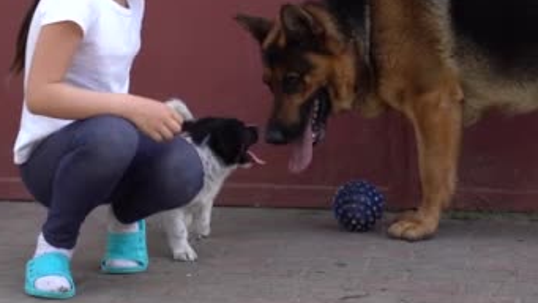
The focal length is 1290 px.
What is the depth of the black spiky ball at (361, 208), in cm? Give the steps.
Endpoints: (332, 205), (384, 205)
Actual size ≈ 23.0 cm
Apparent size = 384 - 332 = 52 px
Depth = focal length · actual size / apparent size = 1290 · 23.0 / 52 = 570.6 cm
